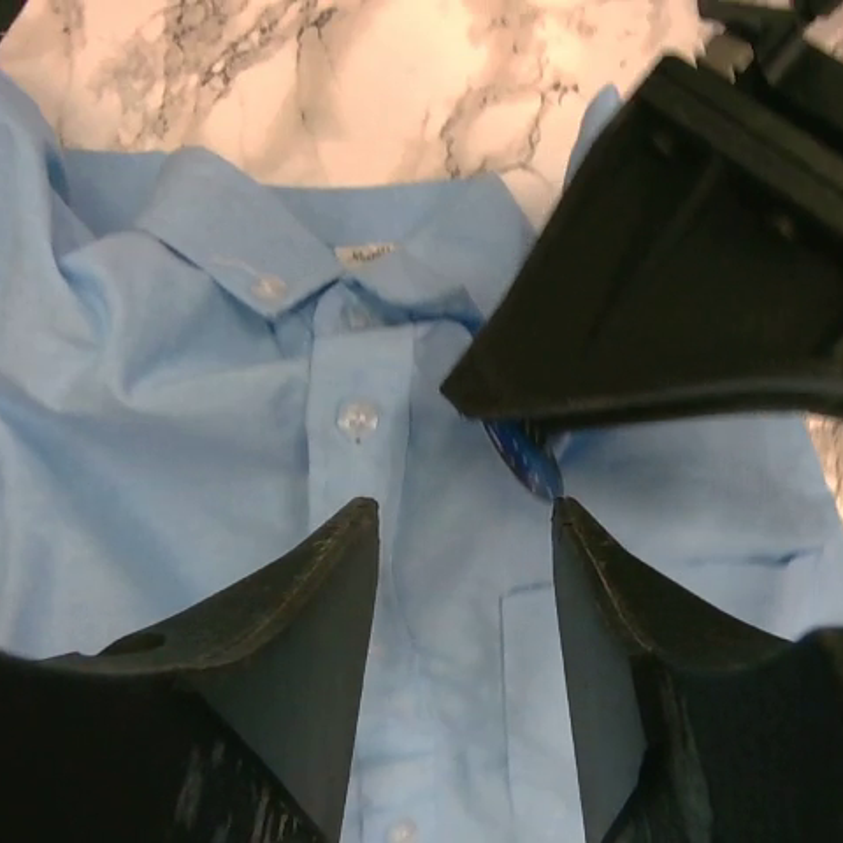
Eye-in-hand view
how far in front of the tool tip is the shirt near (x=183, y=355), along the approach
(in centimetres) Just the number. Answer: 7.2
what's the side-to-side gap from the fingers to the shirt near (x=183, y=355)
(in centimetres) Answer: left 8.8
